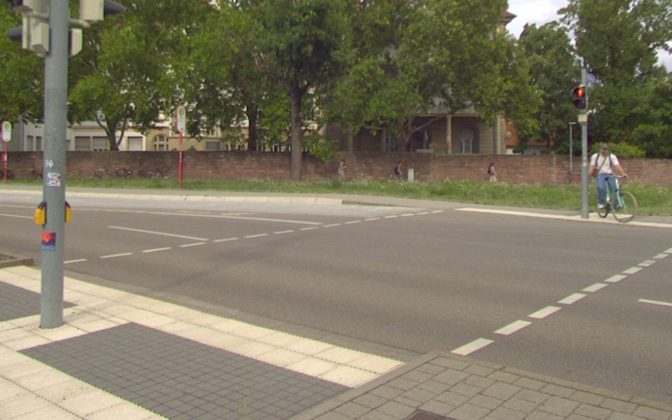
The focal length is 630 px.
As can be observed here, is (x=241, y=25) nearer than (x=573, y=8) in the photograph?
Yes

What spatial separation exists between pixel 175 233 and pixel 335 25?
17801 millimetres

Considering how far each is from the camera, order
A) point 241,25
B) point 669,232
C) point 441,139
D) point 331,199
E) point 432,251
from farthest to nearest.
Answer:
point 441,139 → point 241,25 → point 331,199 → point 669,232 → point 432,251

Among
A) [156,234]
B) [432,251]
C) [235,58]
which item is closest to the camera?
[432,251]

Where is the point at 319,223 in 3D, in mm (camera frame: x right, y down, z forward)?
(-366, 274, 13633)

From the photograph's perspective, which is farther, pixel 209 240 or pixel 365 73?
pixel 365 73

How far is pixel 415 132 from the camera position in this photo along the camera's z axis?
158 feet

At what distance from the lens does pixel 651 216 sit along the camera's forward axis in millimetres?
17060

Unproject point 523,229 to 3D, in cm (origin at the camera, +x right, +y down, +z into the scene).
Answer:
(367, 35, 1266)

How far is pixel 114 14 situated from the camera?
17.7 ft

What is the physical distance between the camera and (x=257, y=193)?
24.5 m

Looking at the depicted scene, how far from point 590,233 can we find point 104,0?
9956mm

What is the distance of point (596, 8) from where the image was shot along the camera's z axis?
191 ft

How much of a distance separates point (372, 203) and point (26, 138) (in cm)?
5771

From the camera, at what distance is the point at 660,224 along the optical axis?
15.0 meters

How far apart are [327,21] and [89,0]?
847 inches

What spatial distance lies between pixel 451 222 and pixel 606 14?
52634 mm

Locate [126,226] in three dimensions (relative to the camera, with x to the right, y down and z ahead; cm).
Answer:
(-445, 33, 1324)

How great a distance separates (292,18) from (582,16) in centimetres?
4326

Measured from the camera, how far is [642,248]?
999 centimetres

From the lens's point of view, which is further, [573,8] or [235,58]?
[573,8]

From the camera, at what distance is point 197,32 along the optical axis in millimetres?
45108

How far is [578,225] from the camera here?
13927 millimetres
